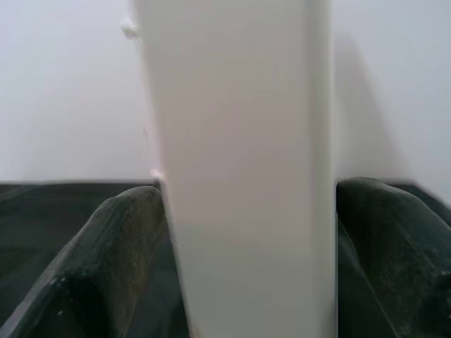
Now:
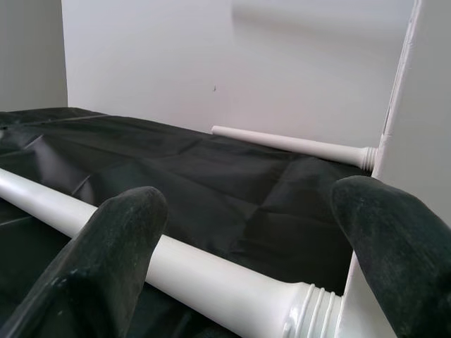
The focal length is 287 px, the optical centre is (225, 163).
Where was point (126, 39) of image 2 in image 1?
[46, 93]
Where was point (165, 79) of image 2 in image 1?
[96, 129]
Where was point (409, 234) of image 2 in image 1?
on the gripper
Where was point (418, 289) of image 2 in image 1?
on the gripper
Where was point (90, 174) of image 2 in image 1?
out of view
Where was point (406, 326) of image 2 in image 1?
on the gripper
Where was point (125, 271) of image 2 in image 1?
on the gripper
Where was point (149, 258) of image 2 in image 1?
on the gripper
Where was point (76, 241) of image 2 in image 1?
on the gripper
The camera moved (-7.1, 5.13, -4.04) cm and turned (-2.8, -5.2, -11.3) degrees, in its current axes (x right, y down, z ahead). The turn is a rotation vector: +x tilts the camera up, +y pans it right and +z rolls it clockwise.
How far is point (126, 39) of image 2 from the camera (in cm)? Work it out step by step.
Same point in image 1: (46, 93)
Lens distortion: small
Without the rotation = (46, 93) rotated by (2.8, 5.2, 11.3) degrees = (95, 51)
Disparity in x = 95 - 126 = -31 px
Pixels from centre = 95 - 225 = -130 px
Depth = (focal length × move right - pixels from centre × move ahead) / disparity = (287 × (-7.1) - (-130) × (-4.04)) / (-31) = (-2037.7 - 525.2) / (-31) = -2562.9 / (-31) = 82.7 cm
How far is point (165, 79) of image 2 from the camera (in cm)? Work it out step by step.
Same point in image 1: (96, 129)
Lens distortion: small
Without the rotation = (96, 129) rotated by (2.8, 5.2, 11.3) degrees = (135, 95)
Disparity in x = 135 - 165 = -30 px
Pixels from centre = 135 - 225 = -90 px
Depth = (focal length × move right - pixels from centre × move ahead) / disparity = (287 × (-7.1) - (-90) × (-4.04)) / (-30) = (-2037.7 - 363.6) / (-30) = -2401.3 / (-30) = 80.0 cm
